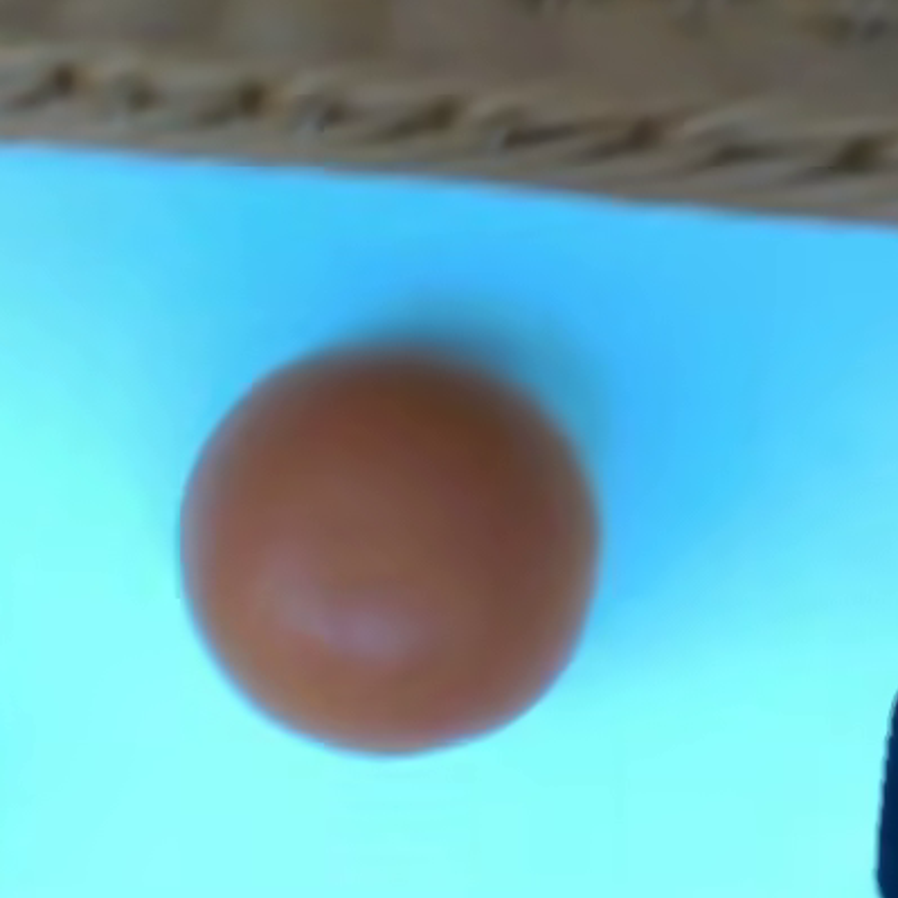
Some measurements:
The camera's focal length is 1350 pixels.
Operator: Before I do anything, I need to know how wide the round peach-like fruit is. Answer in inches.
Robot: around 2.5 in
Operator: Report the point-to-point distance between the round peach-like fruit at (390,545) and the light wicker basket at (325,93). Answer in inches.
Robot: around 2.5 in
Operator: Give the depth of the round peach-like fruit relative to the camera. Answer in inches.
Robot: around 7.5 in
